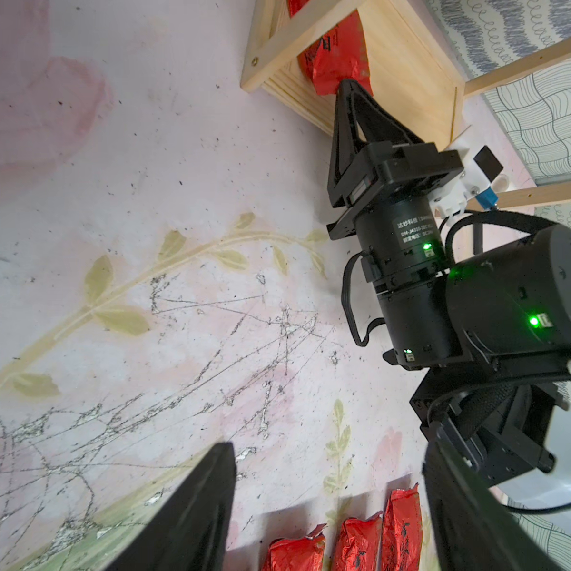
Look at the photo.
Input: Ignoring left-right and up-down, how far ahead of the fingers along the tool axis is the red tea bag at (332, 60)? (Unit: meters) Tell me briefly.
Output: 0.227 metres forward.
Input: Gripper-to-red tea bag alignment offset, please. (Unit: meters) Tell me briefly.
Output: Roughly 0.002 metres to the right and 0.117 metres up.
